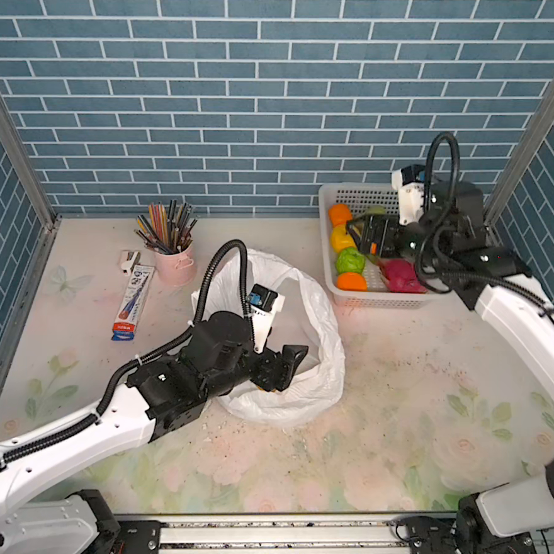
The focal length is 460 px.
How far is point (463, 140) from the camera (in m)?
1.10
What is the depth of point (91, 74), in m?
0.96
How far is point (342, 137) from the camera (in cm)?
108.8
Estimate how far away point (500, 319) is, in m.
0.55
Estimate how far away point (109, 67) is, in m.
0.95
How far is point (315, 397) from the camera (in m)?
0.83
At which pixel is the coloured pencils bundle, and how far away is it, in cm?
(158, 226), 103.0 cm
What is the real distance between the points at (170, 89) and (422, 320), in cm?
74.6
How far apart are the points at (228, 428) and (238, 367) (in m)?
0.30
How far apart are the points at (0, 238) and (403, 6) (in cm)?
97.1
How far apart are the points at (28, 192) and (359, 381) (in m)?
0.92
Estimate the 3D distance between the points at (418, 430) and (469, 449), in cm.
9.1
